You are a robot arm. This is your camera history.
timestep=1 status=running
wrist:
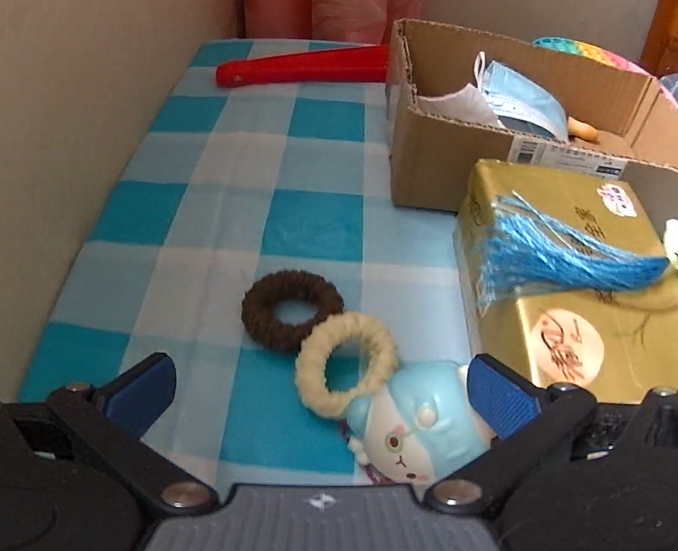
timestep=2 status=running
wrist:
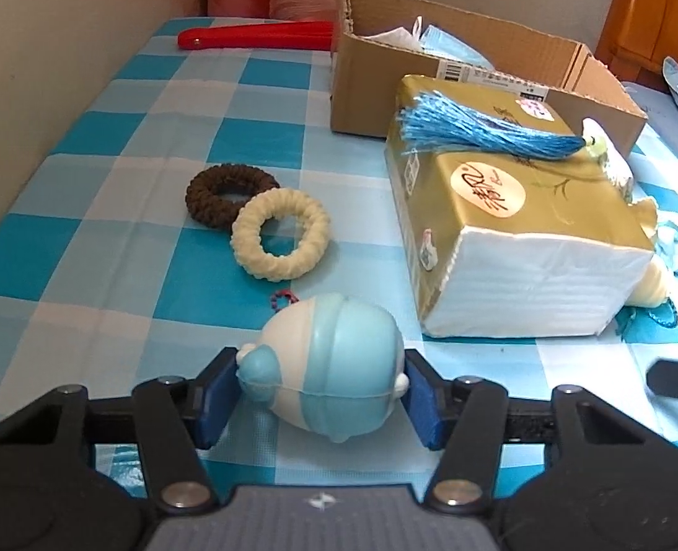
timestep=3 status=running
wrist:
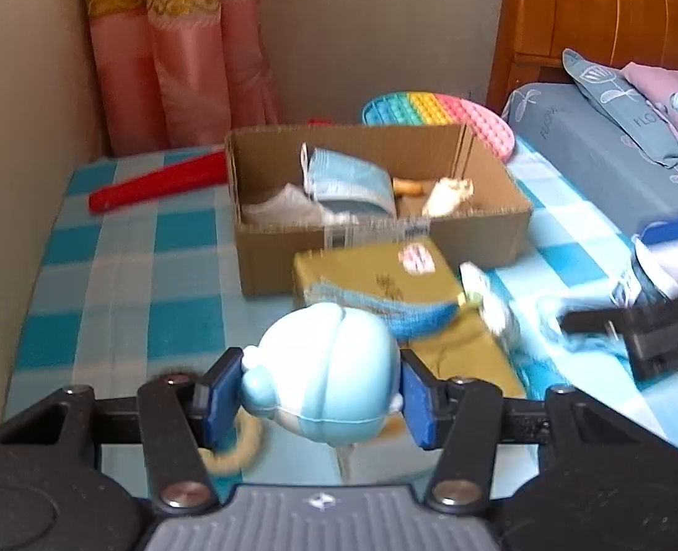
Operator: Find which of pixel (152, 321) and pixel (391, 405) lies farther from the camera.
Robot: pixel (152, 321)
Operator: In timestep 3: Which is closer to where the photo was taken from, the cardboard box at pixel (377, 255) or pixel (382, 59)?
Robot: cardboard box at pixel (377, 255)
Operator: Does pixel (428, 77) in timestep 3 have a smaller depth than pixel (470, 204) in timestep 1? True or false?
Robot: false
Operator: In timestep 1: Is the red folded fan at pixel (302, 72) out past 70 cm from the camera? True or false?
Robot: false
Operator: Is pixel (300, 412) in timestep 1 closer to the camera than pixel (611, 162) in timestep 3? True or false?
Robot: true
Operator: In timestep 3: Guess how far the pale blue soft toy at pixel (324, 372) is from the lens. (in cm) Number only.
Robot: 12.7
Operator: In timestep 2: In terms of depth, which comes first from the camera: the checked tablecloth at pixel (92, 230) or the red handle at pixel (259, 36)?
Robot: checked tablecloth
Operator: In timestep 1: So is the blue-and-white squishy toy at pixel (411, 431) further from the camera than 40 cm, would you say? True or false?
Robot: false
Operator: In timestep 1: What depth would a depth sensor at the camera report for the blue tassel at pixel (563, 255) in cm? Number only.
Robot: 16.6
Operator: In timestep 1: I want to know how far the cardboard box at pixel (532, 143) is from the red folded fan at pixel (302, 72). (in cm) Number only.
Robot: 22.1
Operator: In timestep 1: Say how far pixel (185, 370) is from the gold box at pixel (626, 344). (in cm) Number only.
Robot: 18.6
